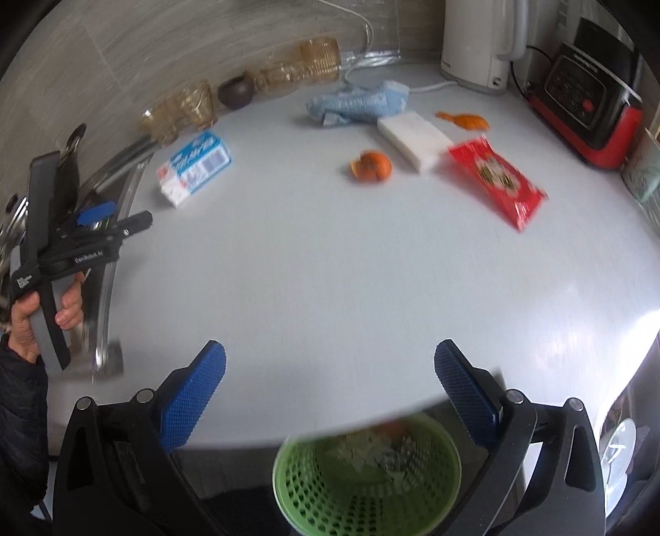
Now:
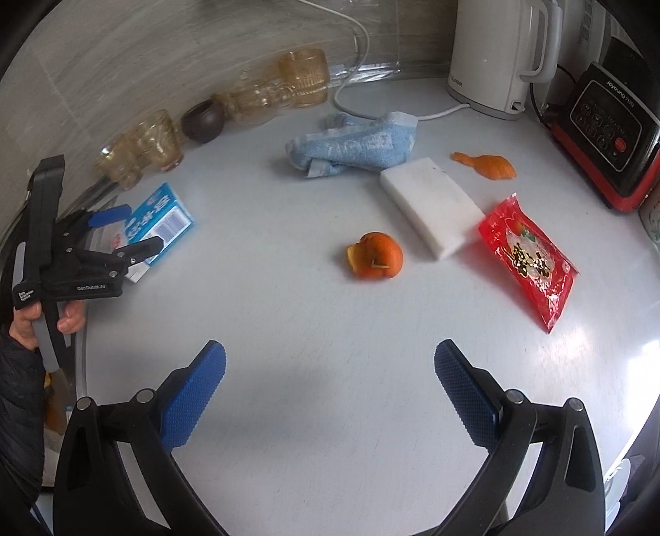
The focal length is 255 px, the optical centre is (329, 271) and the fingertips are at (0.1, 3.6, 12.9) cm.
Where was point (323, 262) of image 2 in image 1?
[332, 175]
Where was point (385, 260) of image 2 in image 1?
[377, 167]
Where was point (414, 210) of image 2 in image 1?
[401, 141]
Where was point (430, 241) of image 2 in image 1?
[413, 160]
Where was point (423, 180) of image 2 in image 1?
[409, 124]
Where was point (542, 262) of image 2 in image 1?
[508, 181]
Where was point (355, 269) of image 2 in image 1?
[356, 176]
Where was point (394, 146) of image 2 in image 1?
[387, 103]
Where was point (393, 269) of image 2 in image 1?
[384, 174]
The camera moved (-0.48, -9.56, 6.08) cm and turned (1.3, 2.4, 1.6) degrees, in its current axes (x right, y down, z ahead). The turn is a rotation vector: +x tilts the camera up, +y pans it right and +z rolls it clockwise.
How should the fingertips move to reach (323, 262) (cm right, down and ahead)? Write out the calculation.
In image 1: (332, 175)
Lens distortion: too large to triangulate
Estimated depth ≈ 21.6 cm
Right of the camera = (x − centre x) × depth ÷ focal length = (323 − 329) × 21.6 ÷ 255 = -0.5 cm
Down from the camera = (y − centre y) × depth ÷ focal length = (262 − 271) × 21.6 ÷ 255 = -0.8 cm
From the fingertips = (right, down, depth) − fingertips = (-0.5, -0.8, 21.6) − (0.1, 3.6, 12.9) = (-0.6, -4.4, 8.7) cm
Between the fingers? no
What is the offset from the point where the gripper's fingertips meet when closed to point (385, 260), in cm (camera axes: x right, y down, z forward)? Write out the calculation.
In image 1: (377, 167)
Lens distortion: too large to triangulate
Estimated depth ≈ 18.6 cm
Right of the camera = (x − centre x) × depth ÷ focal length = (385 − 329) × 18.6 ÷ 255 = 4.1 cm
Down from the camera = (y − centre y) × depth ÷ focal length = (260 − 271) × 18.6 ÷ 255 = -0.8 cm
From the fingertips = (right, down, depth) − fingertips = (4.1, -0.8, 18.6) − (0.1, 3.6, 12.9) = (4.0, -4.4, 5.7) cm
Between the fingers? no
